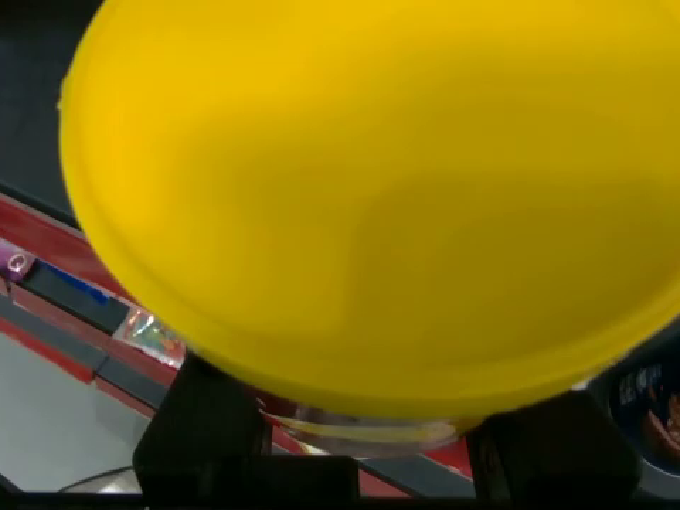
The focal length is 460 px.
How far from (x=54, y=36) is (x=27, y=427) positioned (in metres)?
1.015

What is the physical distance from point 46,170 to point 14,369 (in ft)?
3.472

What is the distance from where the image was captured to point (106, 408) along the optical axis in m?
1.100

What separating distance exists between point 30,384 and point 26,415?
0.244 ft

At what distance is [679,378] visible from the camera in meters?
0.211

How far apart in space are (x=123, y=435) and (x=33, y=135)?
908mm

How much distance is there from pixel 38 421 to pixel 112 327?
1.985ft

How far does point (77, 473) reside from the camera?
3.454 ft

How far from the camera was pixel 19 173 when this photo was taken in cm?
35.5

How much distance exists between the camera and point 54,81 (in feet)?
1.371

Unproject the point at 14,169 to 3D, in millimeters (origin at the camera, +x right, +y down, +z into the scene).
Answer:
(-257, -68, 358)

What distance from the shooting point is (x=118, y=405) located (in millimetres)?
1101

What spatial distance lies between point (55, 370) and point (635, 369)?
127.1 cm

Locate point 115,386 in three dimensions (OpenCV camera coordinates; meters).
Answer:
(-0.530, 0.309, 1.077)

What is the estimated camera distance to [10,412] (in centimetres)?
111.0

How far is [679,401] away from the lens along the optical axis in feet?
0.691

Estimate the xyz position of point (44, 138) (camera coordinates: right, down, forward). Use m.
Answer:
(-0.246, -0.097, 0.378)

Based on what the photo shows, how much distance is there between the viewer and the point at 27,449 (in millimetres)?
1075
